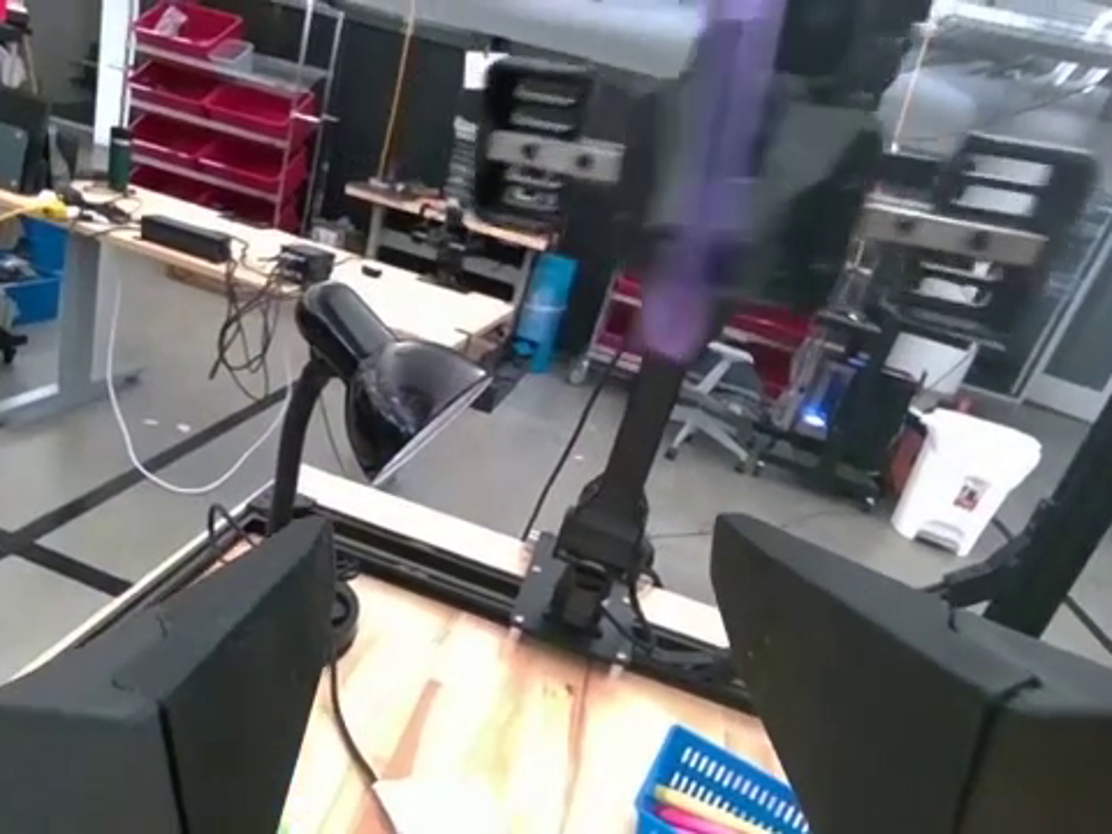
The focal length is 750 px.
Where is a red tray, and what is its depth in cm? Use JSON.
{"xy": [242, 105], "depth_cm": 454.4}
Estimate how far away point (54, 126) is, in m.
2.358
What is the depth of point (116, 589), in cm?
194.7
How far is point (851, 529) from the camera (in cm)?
349.6
